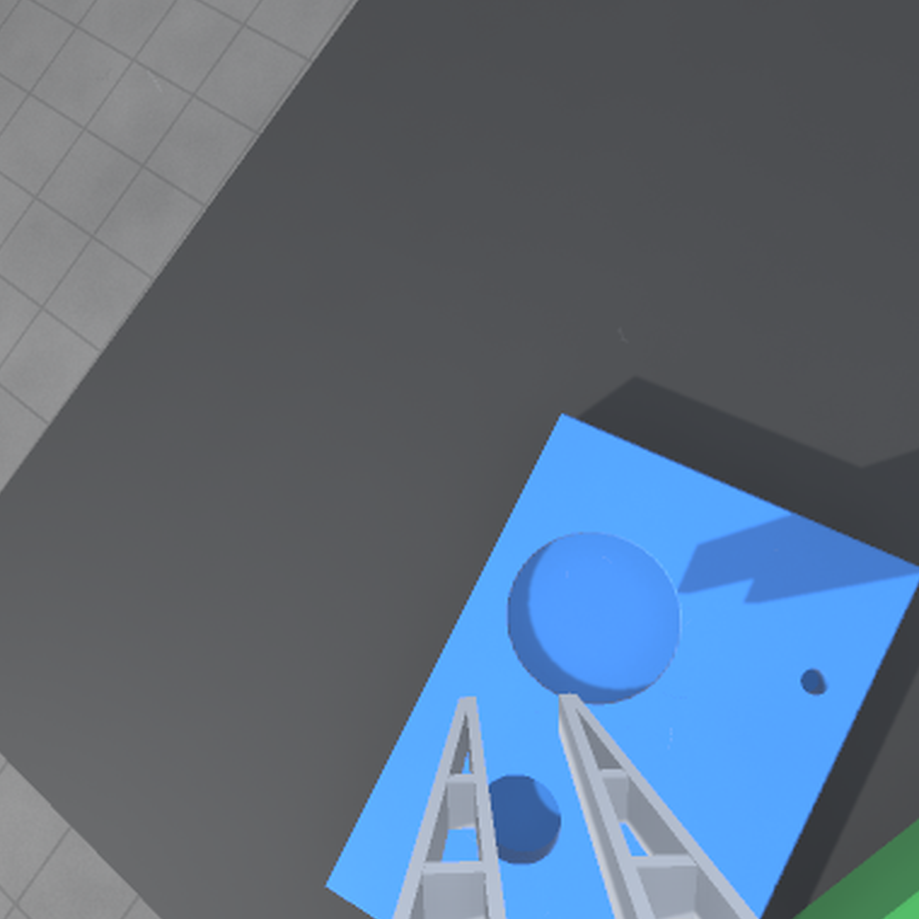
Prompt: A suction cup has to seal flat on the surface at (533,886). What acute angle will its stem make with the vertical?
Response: ~0 degrees

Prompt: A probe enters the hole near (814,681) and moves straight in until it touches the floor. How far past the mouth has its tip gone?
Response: ~0.7cm

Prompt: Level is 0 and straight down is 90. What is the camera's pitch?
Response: ~75 degrees

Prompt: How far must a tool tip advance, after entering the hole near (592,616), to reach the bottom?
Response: ~0.4cm

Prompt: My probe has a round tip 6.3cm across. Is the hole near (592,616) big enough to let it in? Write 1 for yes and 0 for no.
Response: 0

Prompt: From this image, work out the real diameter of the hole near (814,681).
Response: ~0.5cm

